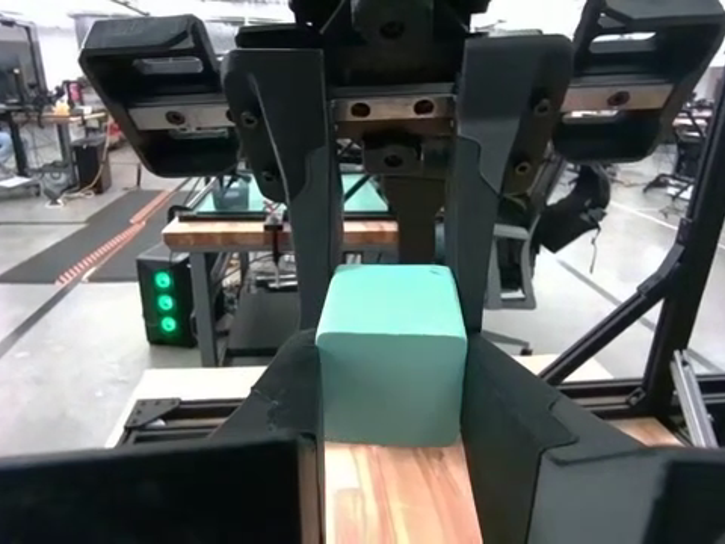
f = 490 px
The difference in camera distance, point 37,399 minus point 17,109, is -3.47 meters.
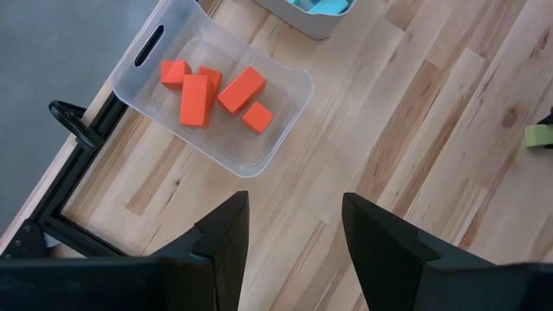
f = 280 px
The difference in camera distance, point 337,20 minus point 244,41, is -0.05 meters.
